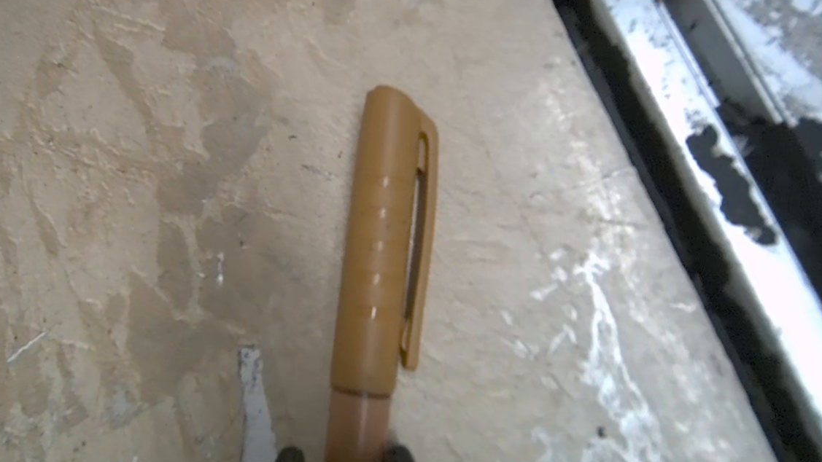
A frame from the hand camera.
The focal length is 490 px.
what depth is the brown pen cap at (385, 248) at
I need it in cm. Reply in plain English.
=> The camera is 9.7 centimeters from the brown pen cap at (385, 248).
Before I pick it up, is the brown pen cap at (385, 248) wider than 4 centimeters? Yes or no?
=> No.
